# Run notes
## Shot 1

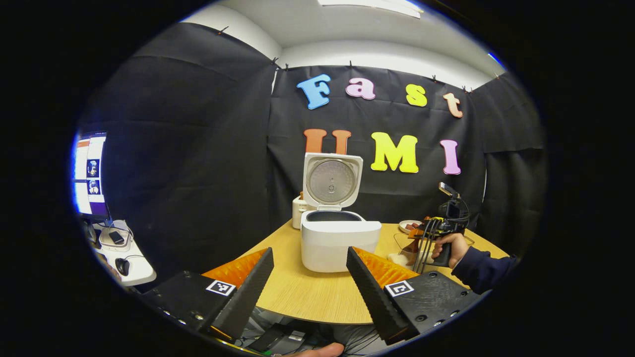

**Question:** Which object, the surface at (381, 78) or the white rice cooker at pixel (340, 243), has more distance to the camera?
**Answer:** the surface at (381, 78)

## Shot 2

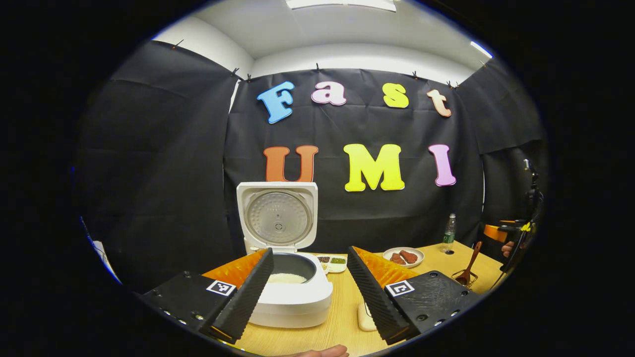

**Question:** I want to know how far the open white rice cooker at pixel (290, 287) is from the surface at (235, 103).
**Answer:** 120.9 cm

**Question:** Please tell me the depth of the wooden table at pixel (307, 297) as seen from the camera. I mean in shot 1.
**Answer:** 27.9 cm

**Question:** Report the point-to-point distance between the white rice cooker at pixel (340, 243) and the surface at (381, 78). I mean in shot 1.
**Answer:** 136.0 cm

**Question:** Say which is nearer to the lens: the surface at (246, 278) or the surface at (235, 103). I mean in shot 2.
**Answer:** the surface at (246, 278)

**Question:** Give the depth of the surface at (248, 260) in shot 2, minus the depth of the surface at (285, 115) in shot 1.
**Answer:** -90.6 cm

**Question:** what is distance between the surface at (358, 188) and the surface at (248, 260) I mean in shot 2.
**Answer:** 77.0 cm

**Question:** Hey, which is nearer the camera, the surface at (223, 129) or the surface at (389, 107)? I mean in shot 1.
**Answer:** the surface at (223, 129)

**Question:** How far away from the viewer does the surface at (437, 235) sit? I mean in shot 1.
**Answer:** 30.3 cm

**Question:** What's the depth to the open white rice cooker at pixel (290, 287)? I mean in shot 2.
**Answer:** 22.8 cm

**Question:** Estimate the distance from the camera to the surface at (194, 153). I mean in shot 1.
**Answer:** 58.8 cm

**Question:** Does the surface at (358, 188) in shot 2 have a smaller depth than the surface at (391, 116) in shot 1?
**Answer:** yes

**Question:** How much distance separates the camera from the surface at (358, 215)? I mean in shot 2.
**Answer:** 80.4 cm

